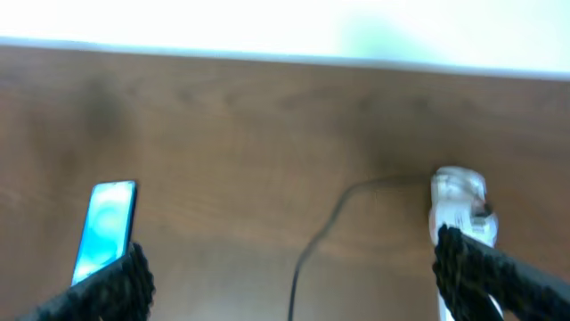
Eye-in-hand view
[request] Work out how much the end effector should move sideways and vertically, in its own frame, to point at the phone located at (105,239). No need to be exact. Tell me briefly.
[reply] Shift 27 cm left and 22 cm down.
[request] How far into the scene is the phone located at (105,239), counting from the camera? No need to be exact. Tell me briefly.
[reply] I'd estimate 43 cm.
